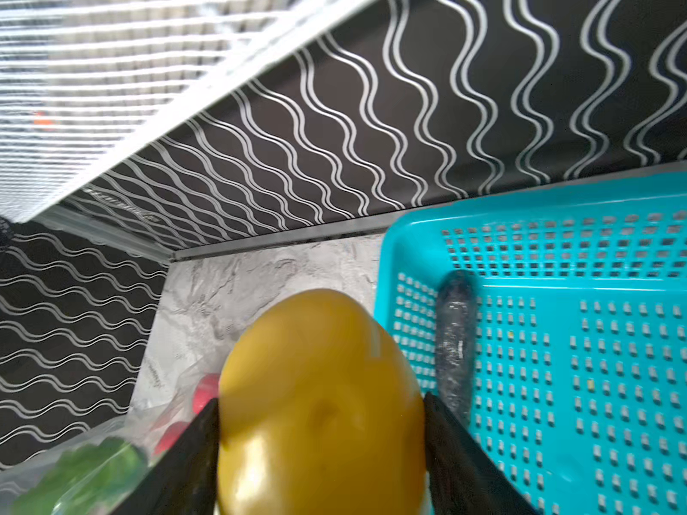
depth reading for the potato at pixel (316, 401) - 7 centimetres.
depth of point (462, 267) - 30 centimetres.
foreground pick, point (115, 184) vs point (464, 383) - Point (464, 383).
